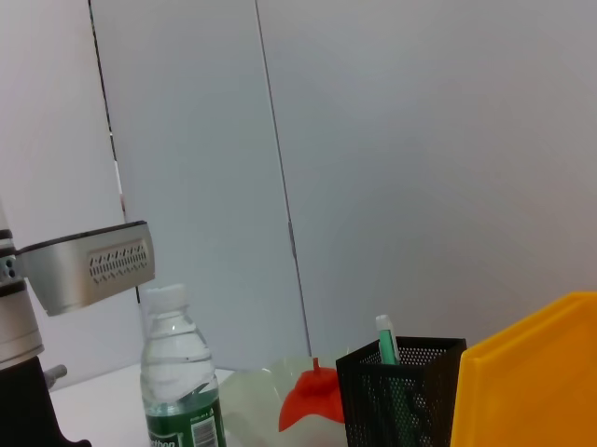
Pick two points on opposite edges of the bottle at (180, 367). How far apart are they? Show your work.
Actual size ~ 5.7 cm
Opposite edges: (141, 373), (212, 364)
Size in pixels = sqrt((212 - 141)**2 + (373 - 364)**2) = 72 px
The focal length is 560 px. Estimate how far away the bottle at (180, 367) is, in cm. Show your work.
Depth = focal length * actual size / size in pixels = 560 * 5.7 / 72 = 44.3 cm
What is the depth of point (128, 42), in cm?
94.2
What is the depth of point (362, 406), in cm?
40.9
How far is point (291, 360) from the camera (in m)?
0.66
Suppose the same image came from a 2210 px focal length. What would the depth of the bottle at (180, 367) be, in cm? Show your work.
Depth = focal length * actual size / size in pixels = 2210 * 5.7 / 72 = 175.0 cm
